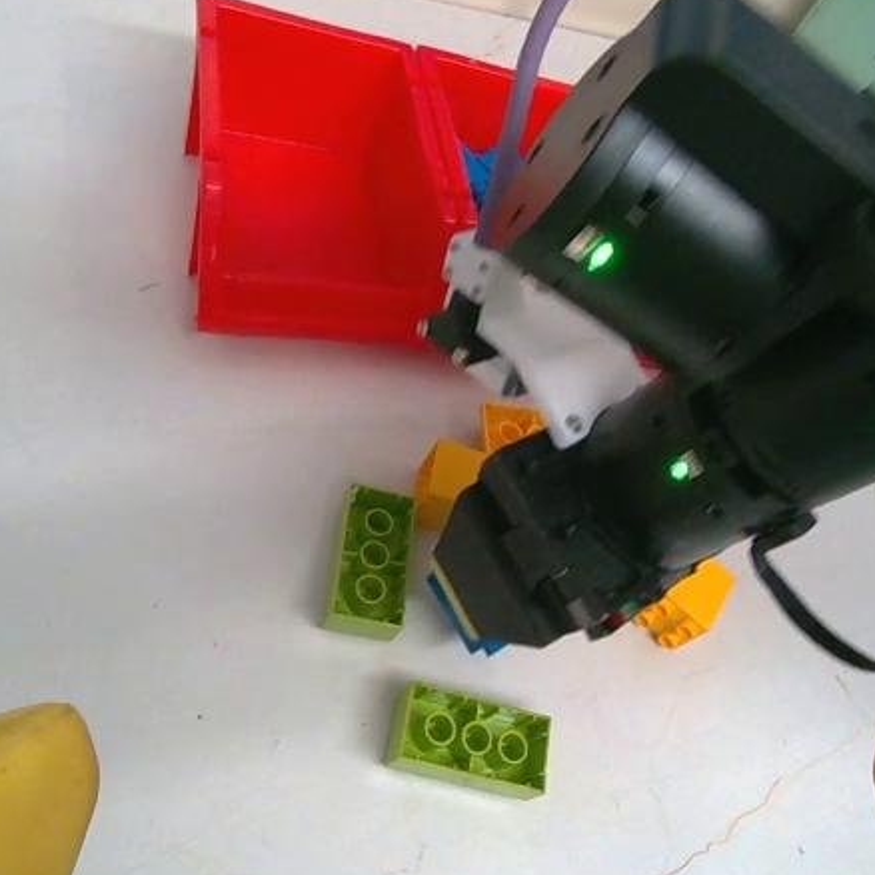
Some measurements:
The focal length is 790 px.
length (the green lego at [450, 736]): 6.6 centimeters
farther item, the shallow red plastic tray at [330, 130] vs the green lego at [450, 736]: the shallow red plastic tray
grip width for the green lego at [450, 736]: 3.4 centimeters
